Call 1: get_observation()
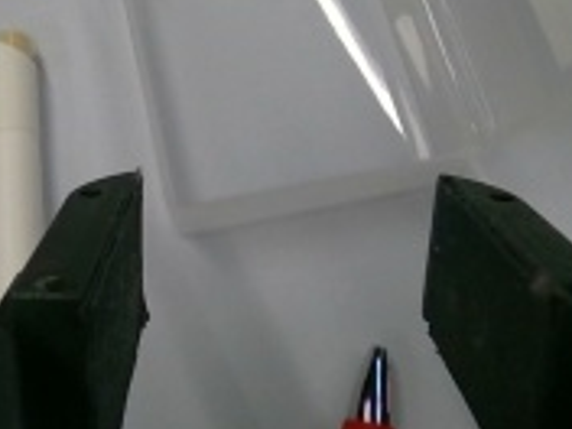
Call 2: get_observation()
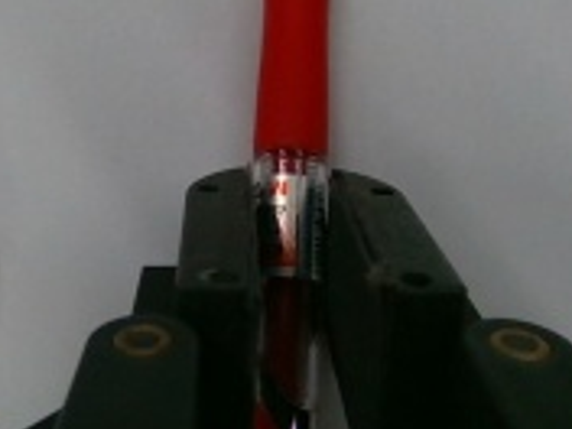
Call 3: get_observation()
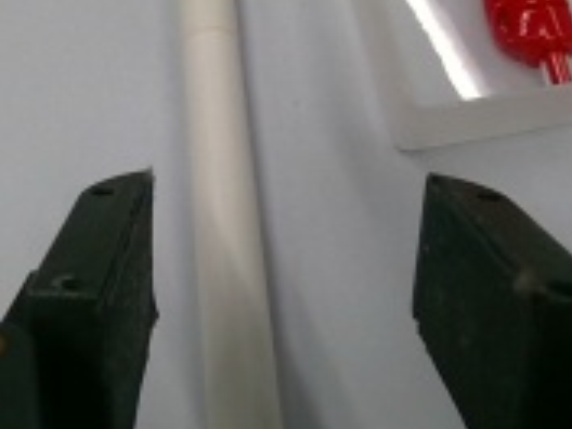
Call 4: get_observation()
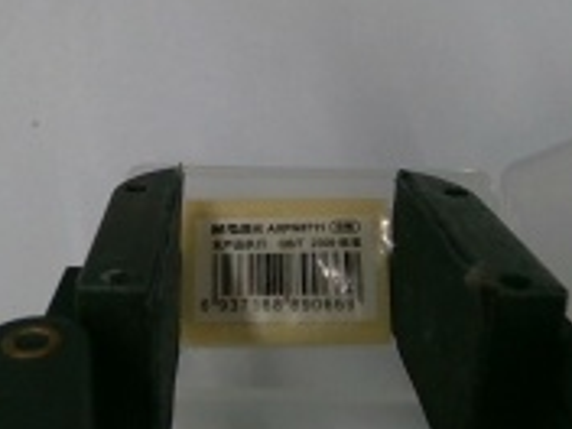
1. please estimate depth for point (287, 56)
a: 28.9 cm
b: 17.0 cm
b
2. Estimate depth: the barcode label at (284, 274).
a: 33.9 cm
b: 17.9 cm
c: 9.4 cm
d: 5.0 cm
c
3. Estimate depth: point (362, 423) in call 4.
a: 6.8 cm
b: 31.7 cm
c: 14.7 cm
c
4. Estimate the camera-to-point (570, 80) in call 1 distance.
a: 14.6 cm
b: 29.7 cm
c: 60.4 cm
a
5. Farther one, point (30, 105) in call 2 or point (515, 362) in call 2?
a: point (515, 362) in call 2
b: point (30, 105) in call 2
b
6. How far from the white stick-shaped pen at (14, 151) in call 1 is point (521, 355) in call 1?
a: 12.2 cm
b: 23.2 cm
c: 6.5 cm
a
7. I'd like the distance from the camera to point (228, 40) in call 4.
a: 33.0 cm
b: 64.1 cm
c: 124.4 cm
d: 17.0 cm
d
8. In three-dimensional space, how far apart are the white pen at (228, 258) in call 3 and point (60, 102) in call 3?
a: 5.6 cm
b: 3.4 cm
a
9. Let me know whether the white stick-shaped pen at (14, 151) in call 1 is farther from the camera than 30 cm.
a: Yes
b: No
b
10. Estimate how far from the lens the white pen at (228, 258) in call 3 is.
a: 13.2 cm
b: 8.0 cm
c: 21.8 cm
a
